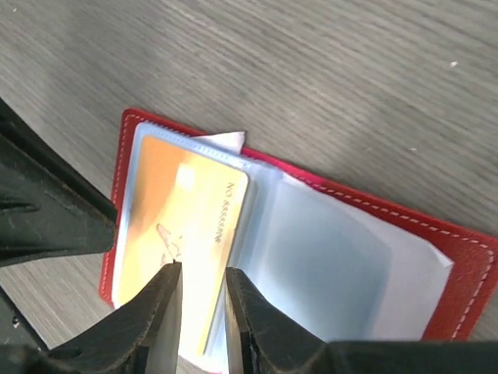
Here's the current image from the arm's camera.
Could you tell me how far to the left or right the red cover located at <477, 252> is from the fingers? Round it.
right 8 cm
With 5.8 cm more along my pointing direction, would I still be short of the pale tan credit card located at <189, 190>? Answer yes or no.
no
